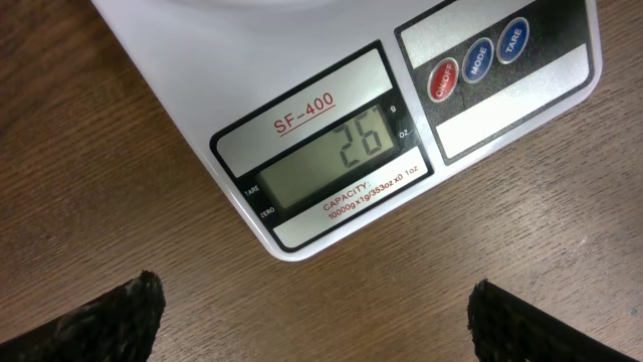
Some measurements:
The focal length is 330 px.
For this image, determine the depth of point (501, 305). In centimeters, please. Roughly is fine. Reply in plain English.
The camera is separated from point (501, 305) by 8 cm.
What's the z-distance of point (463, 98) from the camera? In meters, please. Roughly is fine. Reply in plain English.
The estimated depth of point (463, 98) from the camera is 0.12 m.
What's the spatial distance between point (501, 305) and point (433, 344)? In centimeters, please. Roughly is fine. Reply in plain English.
The distance from point (501, 305) to point (433, 344) is 11 cm.
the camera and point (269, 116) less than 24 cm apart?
Yes.
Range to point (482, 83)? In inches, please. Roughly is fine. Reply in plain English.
The camera is separated from point (482, 83) by 5 in.
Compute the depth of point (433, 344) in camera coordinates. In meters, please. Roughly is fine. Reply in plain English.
Point (433, 344) is at a depth of 0.17 m.
